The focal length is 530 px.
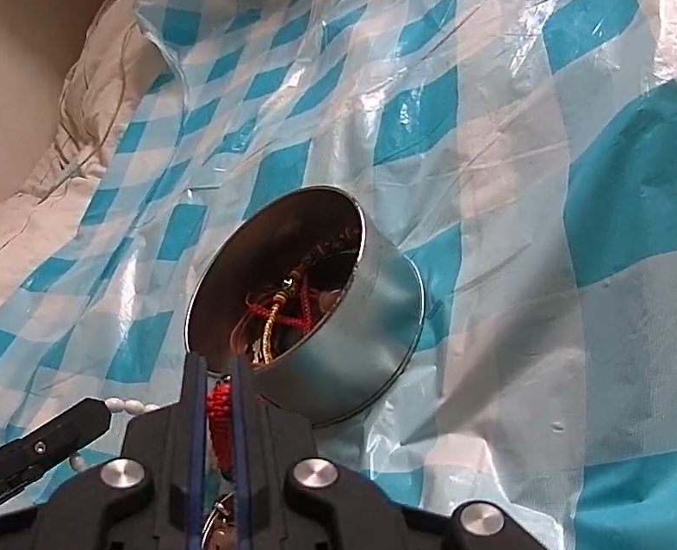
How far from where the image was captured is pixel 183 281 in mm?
370

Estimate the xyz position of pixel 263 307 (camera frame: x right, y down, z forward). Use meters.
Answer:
(-0.036, 0.016, 0.257)

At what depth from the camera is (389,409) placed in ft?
0.657

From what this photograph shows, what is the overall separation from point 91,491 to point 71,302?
427 mm

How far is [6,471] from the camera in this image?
0.561 ft

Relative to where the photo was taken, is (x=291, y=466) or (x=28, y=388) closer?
(x=291, y=466)

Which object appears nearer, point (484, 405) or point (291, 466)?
point (291, 466)

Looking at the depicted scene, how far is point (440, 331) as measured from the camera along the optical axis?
20.6 centimetres

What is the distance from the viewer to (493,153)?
22.8 centimetres

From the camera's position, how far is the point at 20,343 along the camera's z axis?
0.414 metres

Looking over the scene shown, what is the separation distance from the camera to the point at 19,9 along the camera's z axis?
868 millimetres

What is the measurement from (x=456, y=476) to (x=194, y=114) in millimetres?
563

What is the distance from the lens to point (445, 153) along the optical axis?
0.830 feet

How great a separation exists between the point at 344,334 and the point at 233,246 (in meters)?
0.095

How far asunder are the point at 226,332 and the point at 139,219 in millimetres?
310

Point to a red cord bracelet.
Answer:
[217,414]

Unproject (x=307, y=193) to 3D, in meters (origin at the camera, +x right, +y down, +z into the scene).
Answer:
(-0.014, -0.038, 0.245)
